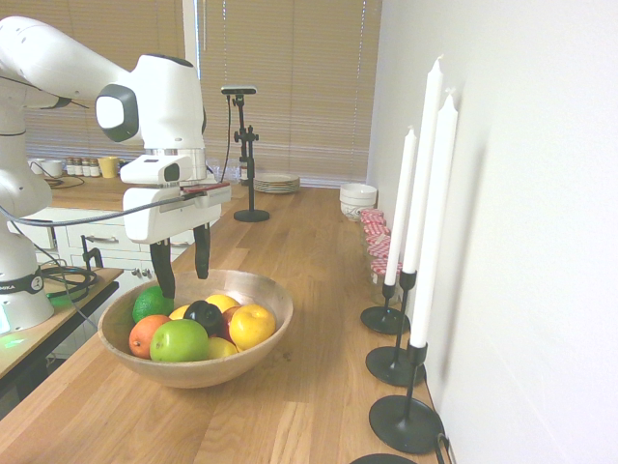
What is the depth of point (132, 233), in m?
0.504
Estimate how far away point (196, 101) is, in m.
0.542
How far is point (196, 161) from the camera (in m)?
0.554
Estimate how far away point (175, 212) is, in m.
0.554
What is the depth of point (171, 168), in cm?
51.6
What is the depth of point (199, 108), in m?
0.549
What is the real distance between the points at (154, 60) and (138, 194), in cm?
18.4
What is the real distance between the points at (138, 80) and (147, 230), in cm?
21.2
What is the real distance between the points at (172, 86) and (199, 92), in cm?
4.4
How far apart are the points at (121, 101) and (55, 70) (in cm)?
22.4
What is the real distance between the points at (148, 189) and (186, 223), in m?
0.098
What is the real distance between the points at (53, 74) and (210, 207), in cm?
35.3
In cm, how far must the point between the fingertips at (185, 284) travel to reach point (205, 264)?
5.0
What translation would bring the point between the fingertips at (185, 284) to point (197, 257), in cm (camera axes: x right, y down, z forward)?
1.0, -4.2, 3.0
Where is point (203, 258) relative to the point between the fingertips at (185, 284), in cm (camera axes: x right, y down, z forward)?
2.1, -4.1, 2.7
